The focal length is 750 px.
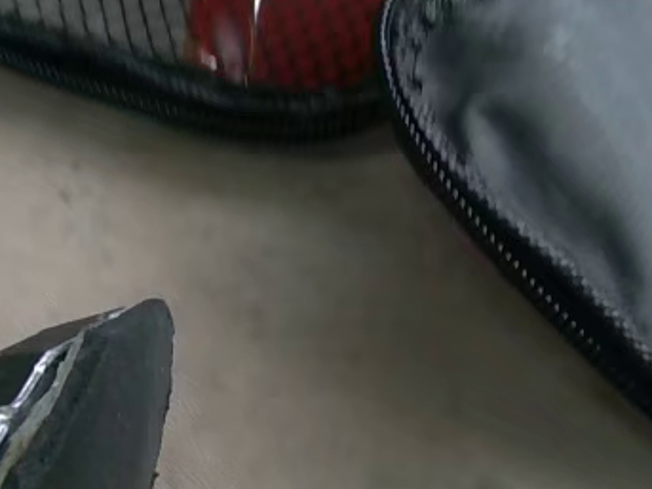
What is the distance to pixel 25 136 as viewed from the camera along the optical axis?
0.470 ft

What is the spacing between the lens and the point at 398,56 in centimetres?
12.6

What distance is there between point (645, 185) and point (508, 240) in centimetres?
3.3

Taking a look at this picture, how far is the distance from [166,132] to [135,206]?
18 mm

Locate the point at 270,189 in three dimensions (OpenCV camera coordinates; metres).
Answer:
(-0.010, -0.010, 0.141)

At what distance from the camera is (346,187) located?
14.2 cm

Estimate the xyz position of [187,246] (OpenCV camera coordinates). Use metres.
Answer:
(-0.024, 0.000, 0.134)

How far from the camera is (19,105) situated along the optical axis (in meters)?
0.15

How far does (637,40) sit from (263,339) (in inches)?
3.77

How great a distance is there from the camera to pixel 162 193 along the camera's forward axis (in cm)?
14.0

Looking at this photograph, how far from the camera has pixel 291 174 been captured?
0.14 metres

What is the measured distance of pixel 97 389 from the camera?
0.243 feet

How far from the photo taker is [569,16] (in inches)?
5.75

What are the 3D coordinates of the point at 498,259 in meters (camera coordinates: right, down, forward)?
(0.027, 0.002, 0.117)

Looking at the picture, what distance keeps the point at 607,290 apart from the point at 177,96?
8.3 centimetres

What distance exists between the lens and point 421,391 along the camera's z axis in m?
0.12

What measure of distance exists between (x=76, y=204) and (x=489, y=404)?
8.0 cm

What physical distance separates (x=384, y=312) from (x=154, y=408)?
0.05m
